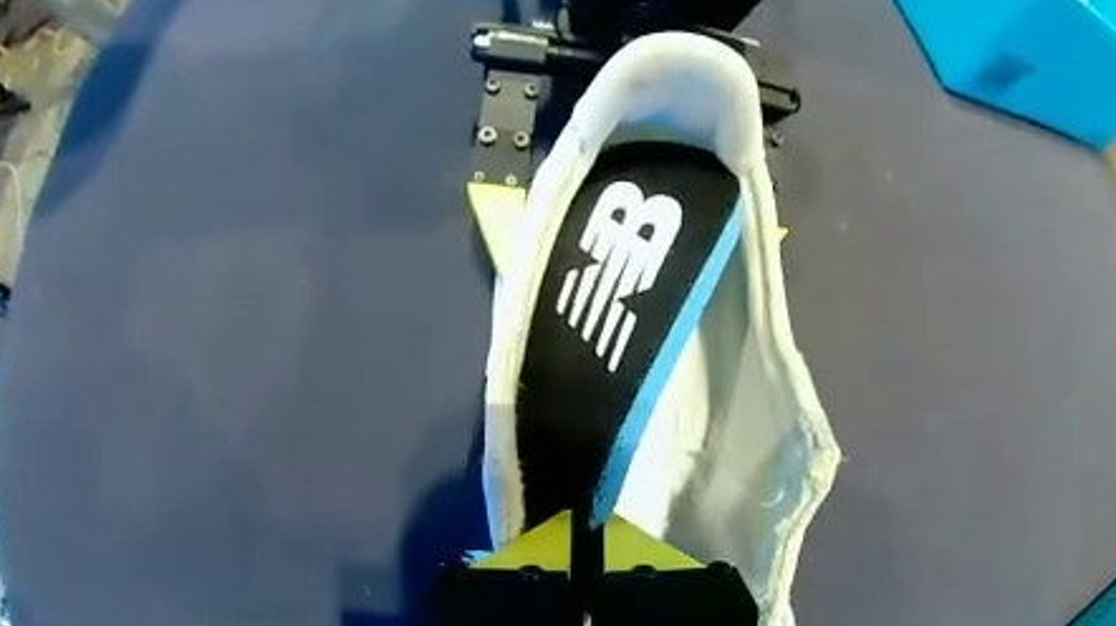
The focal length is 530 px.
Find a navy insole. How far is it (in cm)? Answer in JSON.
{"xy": [647, 238], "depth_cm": 13.0}
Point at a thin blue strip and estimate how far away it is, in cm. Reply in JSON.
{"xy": [733, 238], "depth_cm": 12.9}
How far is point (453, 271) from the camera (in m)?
0.218
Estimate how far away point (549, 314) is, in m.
0.130
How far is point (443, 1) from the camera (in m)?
0.266
